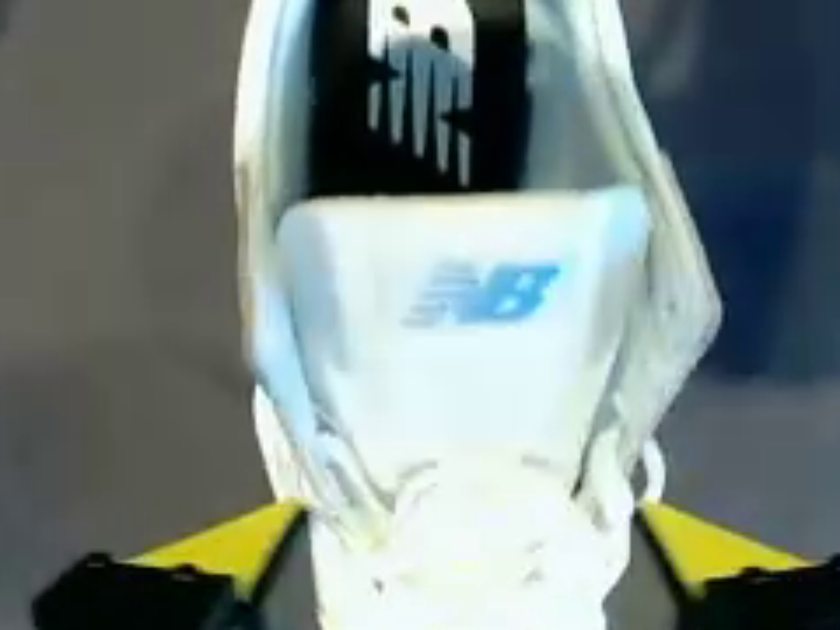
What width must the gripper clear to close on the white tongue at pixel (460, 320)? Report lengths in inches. 2.3 inches
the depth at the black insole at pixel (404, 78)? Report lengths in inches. 7.5 inches
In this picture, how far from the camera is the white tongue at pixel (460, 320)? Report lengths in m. 0.126 meters
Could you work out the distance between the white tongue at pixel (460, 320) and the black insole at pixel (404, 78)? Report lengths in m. 0.087 meters
